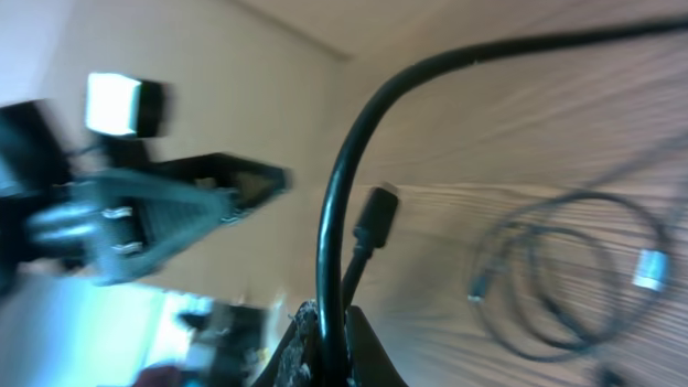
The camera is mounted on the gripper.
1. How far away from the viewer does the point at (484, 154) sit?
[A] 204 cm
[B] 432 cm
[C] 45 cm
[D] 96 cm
C
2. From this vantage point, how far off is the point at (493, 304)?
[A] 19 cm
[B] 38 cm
B
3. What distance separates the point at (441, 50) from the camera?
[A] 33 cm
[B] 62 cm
B
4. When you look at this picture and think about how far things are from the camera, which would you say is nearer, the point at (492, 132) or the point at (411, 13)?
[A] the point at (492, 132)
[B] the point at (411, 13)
A
